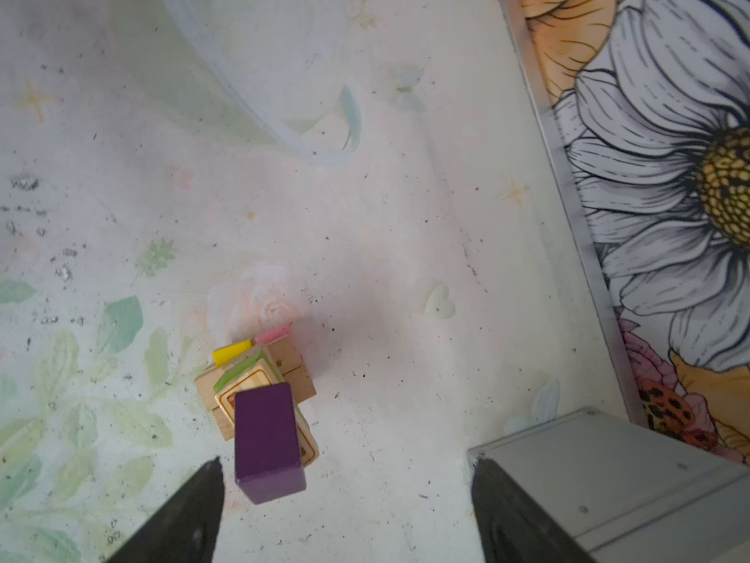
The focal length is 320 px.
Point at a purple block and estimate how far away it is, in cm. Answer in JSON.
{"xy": [268, 452], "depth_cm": 14.7}
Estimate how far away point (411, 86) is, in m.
0.305
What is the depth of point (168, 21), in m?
0.262
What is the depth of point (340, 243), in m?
0.294
